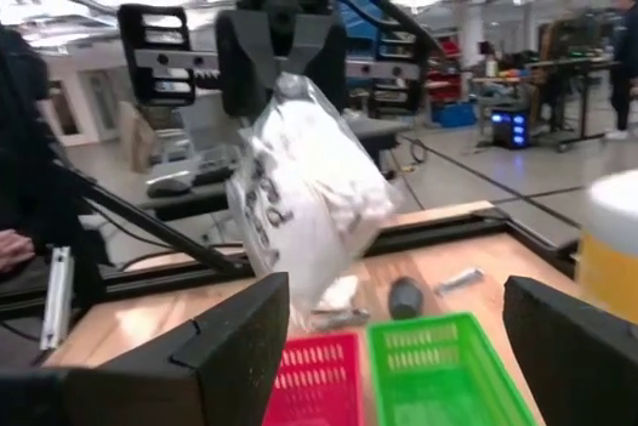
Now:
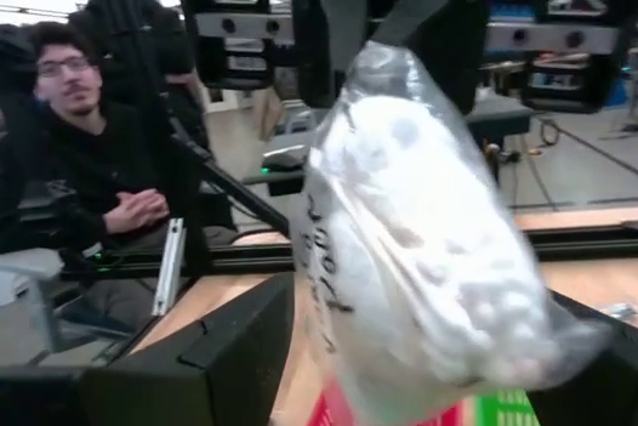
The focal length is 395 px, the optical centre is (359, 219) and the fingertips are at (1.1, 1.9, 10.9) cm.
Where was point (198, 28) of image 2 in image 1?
[136, 60]
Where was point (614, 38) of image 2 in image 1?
[417, 71]
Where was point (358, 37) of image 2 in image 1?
[272, 68]
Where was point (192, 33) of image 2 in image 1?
[131, 64]
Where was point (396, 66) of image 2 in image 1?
[301, 86]
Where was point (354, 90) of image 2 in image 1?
[280, 98]
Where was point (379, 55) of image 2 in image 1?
[290, 79]
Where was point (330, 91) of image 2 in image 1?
[252, 103]
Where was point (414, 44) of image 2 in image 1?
[308, 74]
